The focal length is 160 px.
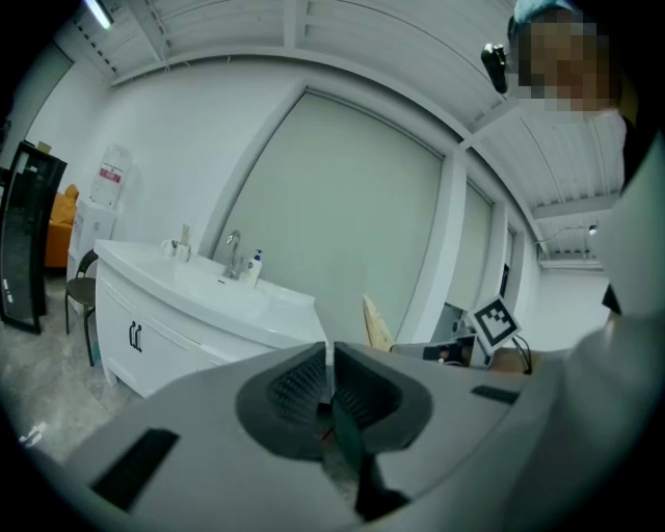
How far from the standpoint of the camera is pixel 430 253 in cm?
121.4

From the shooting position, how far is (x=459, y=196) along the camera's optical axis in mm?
1160

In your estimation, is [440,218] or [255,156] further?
[440,218]

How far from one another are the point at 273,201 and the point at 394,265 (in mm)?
1023

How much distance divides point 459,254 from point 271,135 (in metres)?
2.076

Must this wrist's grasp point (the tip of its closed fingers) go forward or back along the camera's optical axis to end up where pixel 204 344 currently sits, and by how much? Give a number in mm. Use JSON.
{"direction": "forward", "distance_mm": 264}

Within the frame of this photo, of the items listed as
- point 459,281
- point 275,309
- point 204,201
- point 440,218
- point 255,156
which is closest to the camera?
point 275,309

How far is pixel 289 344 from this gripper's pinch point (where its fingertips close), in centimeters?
39.3

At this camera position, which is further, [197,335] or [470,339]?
[197,335]

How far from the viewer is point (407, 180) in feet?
4.010

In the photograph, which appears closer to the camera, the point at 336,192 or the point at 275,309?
the point at 275,309

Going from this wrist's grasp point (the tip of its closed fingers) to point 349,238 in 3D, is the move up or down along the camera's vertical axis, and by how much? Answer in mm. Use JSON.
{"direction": "up", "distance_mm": 253}

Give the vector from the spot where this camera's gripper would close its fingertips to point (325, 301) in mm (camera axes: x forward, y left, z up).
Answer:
(981, 53, -202)

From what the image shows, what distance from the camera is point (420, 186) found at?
4.106ft

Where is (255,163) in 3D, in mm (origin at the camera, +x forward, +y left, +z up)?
(965, 566, 754)

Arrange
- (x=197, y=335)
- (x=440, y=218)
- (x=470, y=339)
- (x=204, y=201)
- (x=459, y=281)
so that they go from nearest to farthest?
(x=470, y=339)
(x=197, y=335)
(x=204, y=201)
(x=440, y=218)
(x=459, y=281)

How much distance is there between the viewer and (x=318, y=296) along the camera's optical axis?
1.079 m

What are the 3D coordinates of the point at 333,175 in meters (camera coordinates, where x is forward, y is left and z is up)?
(1.084, -0.007, 0.686)

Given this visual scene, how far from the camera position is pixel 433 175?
129.0 centimetres

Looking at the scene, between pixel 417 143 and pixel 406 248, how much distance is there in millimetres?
1144

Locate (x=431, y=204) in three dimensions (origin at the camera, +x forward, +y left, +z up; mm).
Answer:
(1279, -939, 584)

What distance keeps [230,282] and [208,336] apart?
0.398 m

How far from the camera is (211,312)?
1.223ft

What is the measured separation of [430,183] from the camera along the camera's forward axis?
1.279 metres

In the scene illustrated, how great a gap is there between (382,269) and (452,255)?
0.636m

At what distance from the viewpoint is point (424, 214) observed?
1.260 meters

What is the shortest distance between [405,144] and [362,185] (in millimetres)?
741
